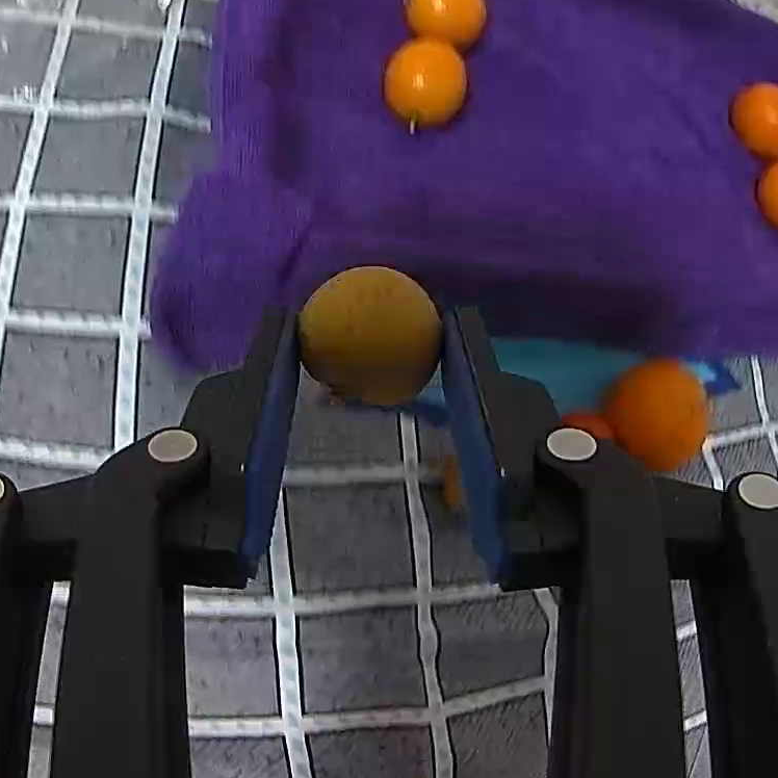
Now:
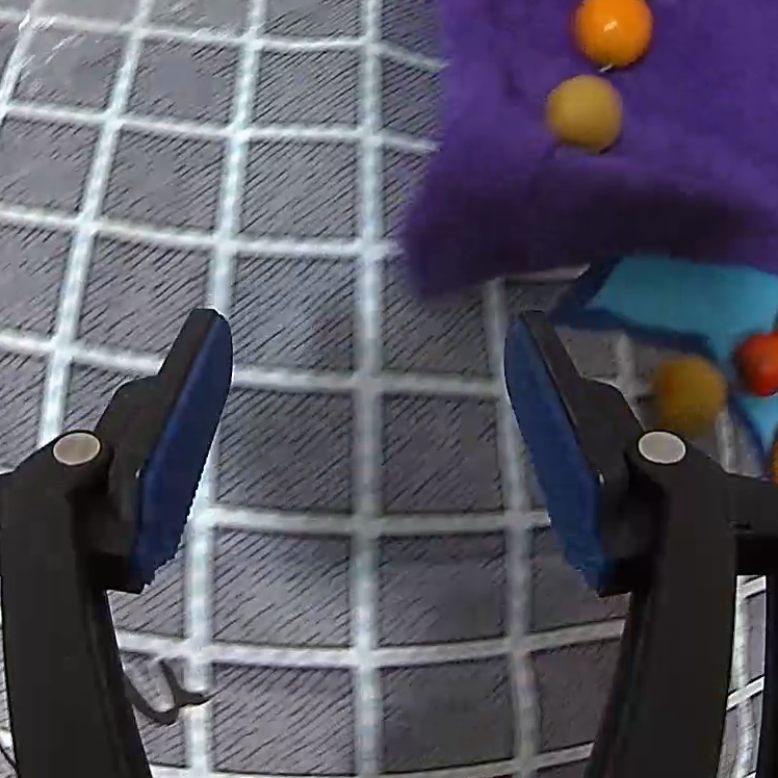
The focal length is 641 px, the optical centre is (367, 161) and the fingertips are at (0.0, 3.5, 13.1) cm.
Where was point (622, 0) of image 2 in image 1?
[432, 53]
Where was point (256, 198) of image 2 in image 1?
[28, 271]
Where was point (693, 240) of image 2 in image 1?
[507, 310]
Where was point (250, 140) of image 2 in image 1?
[29, 211]
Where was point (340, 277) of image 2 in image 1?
[100, 354]
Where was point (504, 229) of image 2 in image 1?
[255, 309]
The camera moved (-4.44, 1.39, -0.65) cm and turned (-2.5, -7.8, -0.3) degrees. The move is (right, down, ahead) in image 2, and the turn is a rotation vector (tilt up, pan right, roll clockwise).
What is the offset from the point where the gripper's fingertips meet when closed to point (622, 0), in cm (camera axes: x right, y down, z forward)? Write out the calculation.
Match in image 1: (432, 53)
Lens distortion: too large to triangulate
Estimated depth ≈ 23.6 cm
Right of the camera ≈ 10.2 cm
Down from the camera ≈ -6.4 cm
Offset = (right, down, depth) − fingertips = (10.2, -6.4, 23.6) − (0.0, 3.5, 13.1) = (10.2, -9.9, 10.5) cm
Between the fingers? no
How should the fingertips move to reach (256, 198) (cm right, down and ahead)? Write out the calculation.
Match in image 1: (28, 271)
Lens distortion: too large to triangulate
Estimated depth ≈ 19.4 cm
Right of the camera = (x − centre x) × depth / focal length = (256 − 367) × 19.4 / 641 = -3.4 cm
Down from the camera = (y − centre y) × depth / focal length = (198 − 161) × 19.4 / 641 = 1.1 cm
Offset = (right, down, depth) − fingertips = (-3.4, 1.1, 19.4) − (0.0, 3.5, 13.1) = (-3.4, -2.4, 6.3) cm
Between the fingers? no
